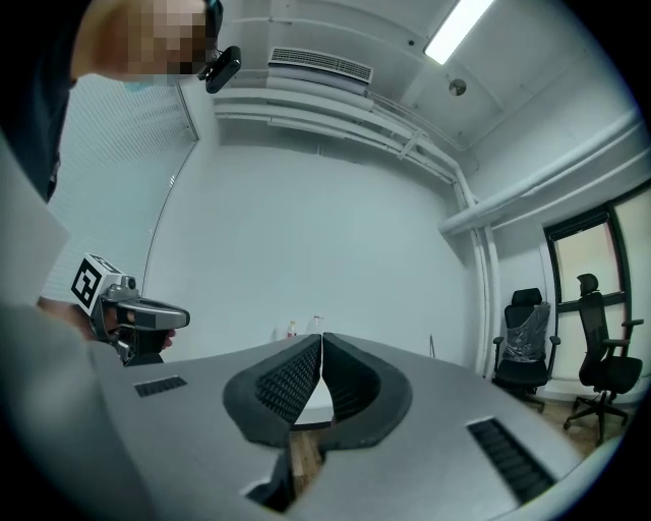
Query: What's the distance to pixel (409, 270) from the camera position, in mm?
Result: 1480 mm
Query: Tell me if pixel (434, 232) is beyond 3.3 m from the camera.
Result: no
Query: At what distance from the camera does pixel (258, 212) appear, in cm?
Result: 123.4 cm
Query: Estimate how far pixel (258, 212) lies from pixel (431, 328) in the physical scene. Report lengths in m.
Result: 2.099 m
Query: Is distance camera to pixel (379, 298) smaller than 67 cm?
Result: no
